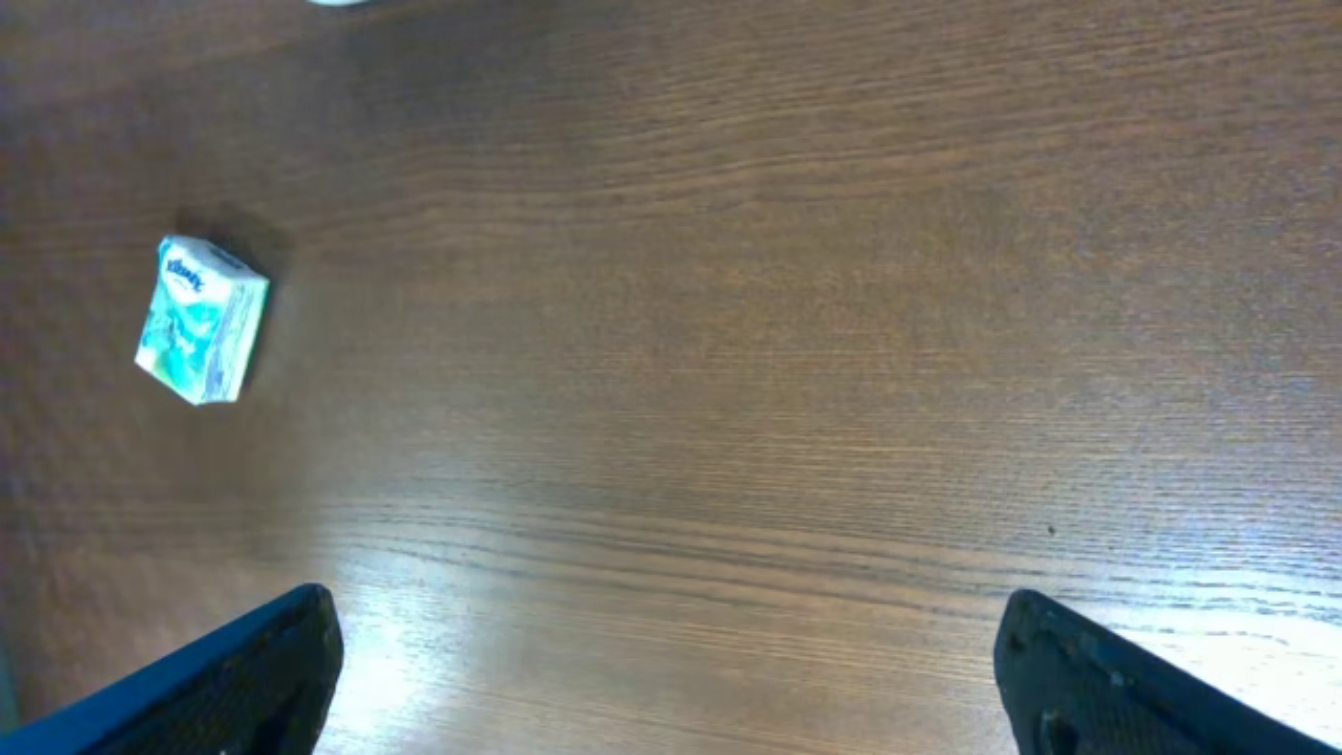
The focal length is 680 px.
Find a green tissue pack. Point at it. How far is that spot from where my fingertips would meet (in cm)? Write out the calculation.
Where the fingertips would meet: at (663, 625), depth ≈ 9.5 cm
Green tissue pack: at (198, 336), depth ≈ 34.5 cm
Ahead = object depth - fingertip depth = 34.5 - 9.5 = 25.0 cm
Right of the fingertips ≈ -23.9 cm
Down from the fingertips ≈ -5.5 cm
Distance = sqrt(ahead^2 + right^2 + down^2) = sqrt(25.0^2 + (-23.9)^2 + (-5.5)^2) = 35.0 cm
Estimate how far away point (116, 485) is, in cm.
42.9
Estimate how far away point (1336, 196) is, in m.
0.21
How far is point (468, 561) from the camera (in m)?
0.35
